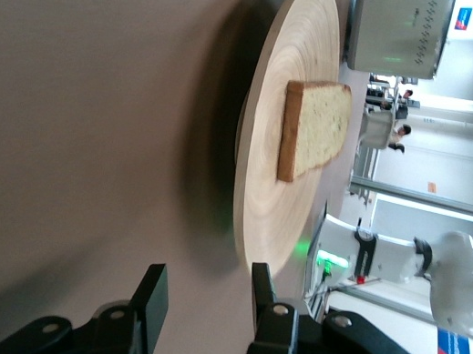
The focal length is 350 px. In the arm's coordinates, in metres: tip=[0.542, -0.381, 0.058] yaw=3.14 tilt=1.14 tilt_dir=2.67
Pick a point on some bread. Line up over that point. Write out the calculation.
Bread: pixel (317, 106)
Spot straight below the gripper: (108, 241)
Error right in the picture ≈ 0.267 m
Error up in the picture ≈ -0.016 m (measured parallel to the ground, though from here the point appears above the landing spot)
Picture right, in the arm's axes = (cos(yaw), sin(yaw)) = (cos(3.14), sin(3.14)) = (-1.000, 0.002)
Picture up, in the arm's axes = (-sin(yaw), cos(yaw)) = (-0.002, -1.000)
Move = error right × picture right + error up × picture up = 0.267 × (-1.000, 0.002) + (-0.016) × (-0.002, -1.000) = (-0.267, 0.017) m
Target = tip + move = (0.542, -0.381) + (-0.267, 0.017) = (0.275, -0.364) m
Length of the move = √((-0.267)² + 0.017²) = 0.268 m
Lined up to begin with (within 0.02 m)? 0.268 ≥ 0.02, so no
